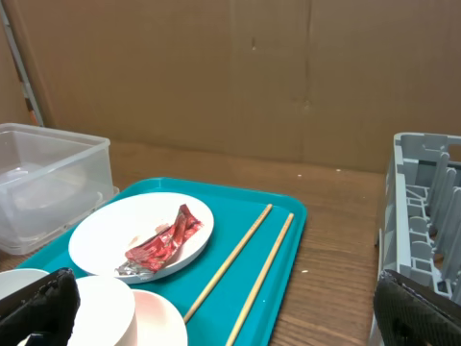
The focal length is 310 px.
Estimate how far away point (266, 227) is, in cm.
43.2
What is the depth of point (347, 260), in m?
0.367
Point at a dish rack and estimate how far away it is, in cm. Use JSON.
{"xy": [433, 208], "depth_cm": 40.8}
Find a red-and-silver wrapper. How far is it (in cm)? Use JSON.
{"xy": [147, 256], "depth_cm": 35.2}
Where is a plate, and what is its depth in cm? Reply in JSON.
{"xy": [130, 216], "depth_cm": 46.3}
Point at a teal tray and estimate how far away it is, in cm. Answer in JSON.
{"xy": [237, 205], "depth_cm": 48.9}
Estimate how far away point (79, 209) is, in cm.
47.1
